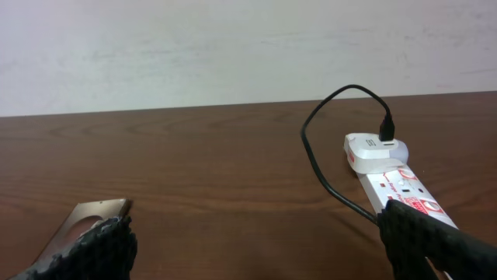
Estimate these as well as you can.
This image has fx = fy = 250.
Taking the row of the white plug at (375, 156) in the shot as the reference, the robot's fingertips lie below it.
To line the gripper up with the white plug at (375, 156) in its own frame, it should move 16 centimeters right and 8 centimeters down.
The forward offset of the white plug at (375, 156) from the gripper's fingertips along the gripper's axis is 21 centimeters.
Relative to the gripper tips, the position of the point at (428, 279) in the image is lower.
